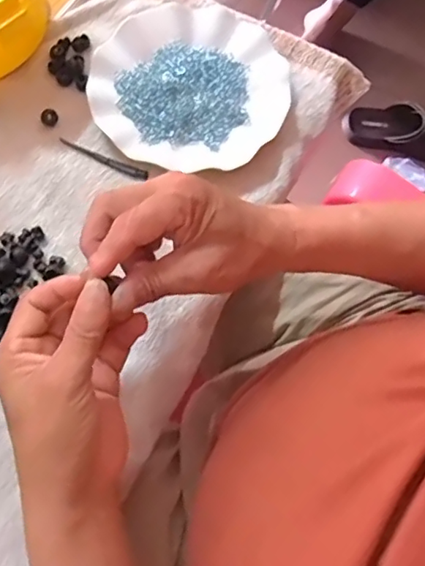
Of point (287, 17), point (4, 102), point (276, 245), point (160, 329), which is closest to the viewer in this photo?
point (276, 245)

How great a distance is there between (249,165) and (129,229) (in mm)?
185

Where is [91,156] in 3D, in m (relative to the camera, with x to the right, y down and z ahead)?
(-0.110, -0.116, 0.481)

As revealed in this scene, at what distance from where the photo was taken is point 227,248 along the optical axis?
0.332 meters

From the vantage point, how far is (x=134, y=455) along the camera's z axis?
0.407 meters

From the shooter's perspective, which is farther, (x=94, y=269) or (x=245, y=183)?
(x=245, y=183)

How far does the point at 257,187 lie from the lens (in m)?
0.477

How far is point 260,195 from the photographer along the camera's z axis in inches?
18.93

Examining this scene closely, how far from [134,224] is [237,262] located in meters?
0.067

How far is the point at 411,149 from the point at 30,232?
36.17 inches

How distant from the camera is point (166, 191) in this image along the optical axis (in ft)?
1.047

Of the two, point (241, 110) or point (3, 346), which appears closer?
point (3, 346)

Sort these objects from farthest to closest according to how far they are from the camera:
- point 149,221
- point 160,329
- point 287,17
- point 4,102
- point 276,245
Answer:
point 287,17
point 4,102
point 160,329
point 276,245
point 149,221

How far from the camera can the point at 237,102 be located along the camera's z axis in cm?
49.8

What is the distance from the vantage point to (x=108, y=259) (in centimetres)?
32.4

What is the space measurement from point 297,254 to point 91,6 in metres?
0.361

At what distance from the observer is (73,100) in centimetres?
49.7

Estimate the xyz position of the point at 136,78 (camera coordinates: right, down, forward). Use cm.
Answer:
(-7.1, -19.1, 48.5)

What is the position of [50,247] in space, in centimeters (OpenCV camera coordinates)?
(-13.7, -3.1, 45.2)

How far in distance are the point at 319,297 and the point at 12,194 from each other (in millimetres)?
289

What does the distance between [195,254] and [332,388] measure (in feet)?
0.405

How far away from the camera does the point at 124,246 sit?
12.69 inches

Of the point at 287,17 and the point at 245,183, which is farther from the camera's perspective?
the point at 287,17
